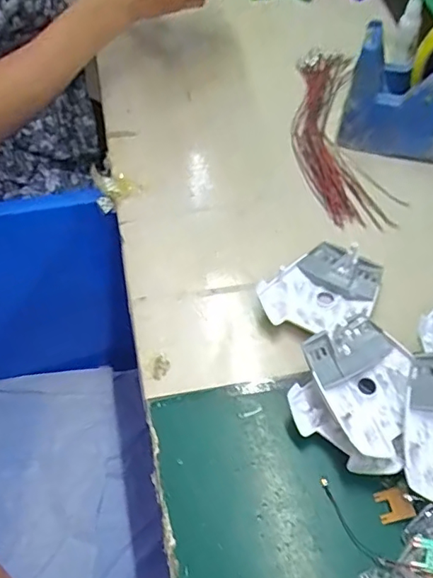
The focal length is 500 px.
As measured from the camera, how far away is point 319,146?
2.019 feet

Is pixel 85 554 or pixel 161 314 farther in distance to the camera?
pixel 85 554

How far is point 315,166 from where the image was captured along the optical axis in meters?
0.594

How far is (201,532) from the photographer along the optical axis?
346mm

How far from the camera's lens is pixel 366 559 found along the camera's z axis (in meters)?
0.325

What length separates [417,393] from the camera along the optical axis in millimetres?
369

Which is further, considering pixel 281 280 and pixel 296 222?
pixel 296 222

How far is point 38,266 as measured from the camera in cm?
73.0

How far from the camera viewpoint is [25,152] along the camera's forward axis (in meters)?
0.706

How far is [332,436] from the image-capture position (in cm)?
38.0

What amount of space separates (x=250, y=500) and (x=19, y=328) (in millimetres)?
576

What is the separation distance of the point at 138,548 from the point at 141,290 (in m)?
0.427

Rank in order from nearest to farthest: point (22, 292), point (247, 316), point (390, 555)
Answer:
point (390, 555), point (247, 316), point (22, 292)

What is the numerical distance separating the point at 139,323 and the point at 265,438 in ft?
0.544

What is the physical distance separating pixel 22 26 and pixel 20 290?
1.010ft

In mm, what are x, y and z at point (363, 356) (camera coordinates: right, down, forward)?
(120, 59, 402)

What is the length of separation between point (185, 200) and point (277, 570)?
0.395 meters

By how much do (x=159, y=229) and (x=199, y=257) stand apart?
0.060 meters

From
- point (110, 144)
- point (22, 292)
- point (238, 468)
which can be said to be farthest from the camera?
point (22, 292)

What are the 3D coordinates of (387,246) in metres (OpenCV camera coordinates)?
(0.169, -0.032, 0.516)

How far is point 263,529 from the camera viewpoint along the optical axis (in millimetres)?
346

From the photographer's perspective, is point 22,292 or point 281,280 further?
point 22,292

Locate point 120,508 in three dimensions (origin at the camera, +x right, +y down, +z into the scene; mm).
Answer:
(-151, 345, 718)
